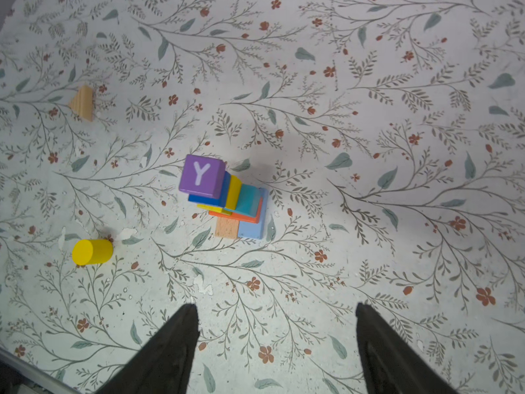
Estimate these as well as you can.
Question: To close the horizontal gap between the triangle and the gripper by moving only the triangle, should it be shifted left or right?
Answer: Right.

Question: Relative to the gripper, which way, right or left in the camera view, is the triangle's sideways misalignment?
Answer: Left.

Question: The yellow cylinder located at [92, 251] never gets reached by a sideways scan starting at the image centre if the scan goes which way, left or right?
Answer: Right.

